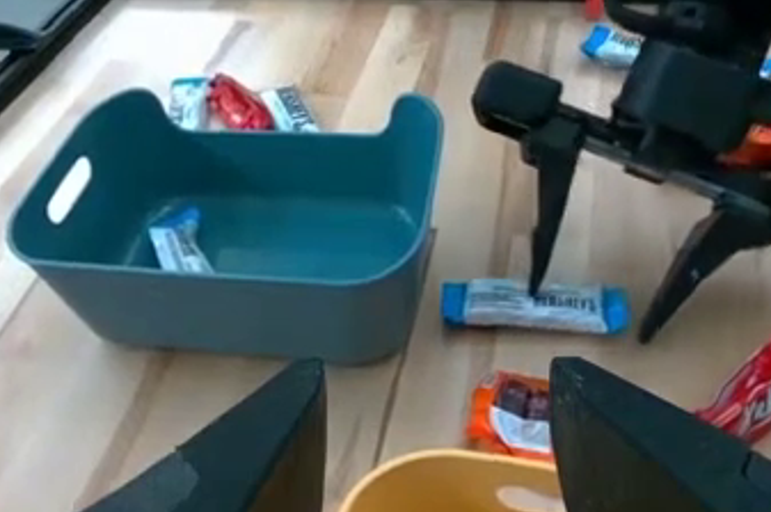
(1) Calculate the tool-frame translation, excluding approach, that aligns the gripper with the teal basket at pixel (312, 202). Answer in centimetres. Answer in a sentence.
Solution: The sideways and vertical offset from the gripper's axis to the teal basket at pixel (312, 202) is 4.8 centimetres left and 6.7 centimetres down.
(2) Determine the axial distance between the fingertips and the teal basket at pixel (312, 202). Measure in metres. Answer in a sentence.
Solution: In the gripper's forward direction, the gap from the tips to the teal basket at pixel (312, 202) measures 0.340 metres.
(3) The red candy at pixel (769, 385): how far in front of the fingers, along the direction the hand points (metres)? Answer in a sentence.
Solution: Measured along the approach axis, the fingertips are short of the red candy at pixel (769, 385) by 0.187 metres.
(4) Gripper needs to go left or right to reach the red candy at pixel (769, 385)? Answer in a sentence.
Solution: The red candy at pixel (769, 385) is positioned to the gripper's right.
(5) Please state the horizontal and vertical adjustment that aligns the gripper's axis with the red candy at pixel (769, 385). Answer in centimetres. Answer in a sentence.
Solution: To center the red candy at pixel (769, 385) on the tool axis, the gripper moves 16.2 centimetres right and 10.6 centimetres down.
